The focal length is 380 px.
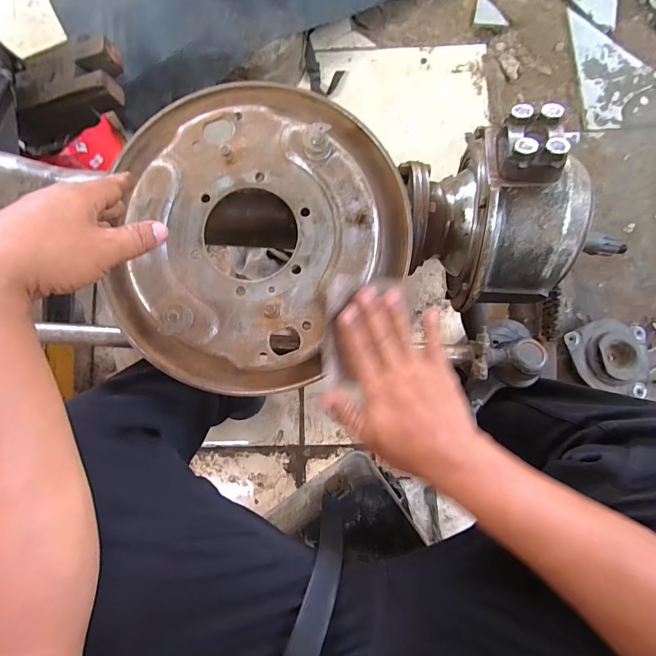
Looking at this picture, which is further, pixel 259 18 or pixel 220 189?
pixel 259 18

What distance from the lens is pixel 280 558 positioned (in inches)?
12.20

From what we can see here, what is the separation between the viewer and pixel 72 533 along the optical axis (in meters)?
0.206

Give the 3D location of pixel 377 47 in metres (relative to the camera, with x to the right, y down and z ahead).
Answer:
(0.100, -0.581, 0.784)

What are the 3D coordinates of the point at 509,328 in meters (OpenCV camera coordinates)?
(0.322, 0.000, 0.679)

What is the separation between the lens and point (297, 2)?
0.661 m

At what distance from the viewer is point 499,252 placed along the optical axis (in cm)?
37.3

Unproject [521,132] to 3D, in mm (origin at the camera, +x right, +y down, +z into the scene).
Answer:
(173, -174, 343)

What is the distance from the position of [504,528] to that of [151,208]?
0.400 m

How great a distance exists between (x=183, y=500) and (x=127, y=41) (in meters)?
0.763

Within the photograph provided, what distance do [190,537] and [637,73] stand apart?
108.8 centimetres

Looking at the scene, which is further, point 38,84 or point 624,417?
point 38,84

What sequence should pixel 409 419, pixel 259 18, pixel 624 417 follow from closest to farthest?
pixel 409 419, pixel 624 417, pixel 259 18

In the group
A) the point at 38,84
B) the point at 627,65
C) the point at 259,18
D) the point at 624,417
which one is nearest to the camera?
the point at 624,417

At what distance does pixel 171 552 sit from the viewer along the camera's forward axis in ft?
0.890

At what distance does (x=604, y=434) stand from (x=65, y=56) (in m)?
0.851

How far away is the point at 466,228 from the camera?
0.397 metres

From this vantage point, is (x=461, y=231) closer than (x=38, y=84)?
Yes

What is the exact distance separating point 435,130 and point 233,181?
1.859 feet

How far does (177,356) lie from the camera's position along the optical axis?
36.5 cm

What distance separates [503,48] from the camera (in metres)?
0.789

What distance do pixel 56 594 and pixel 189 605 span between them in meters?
0.105

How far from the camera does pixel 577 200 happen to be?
359mm
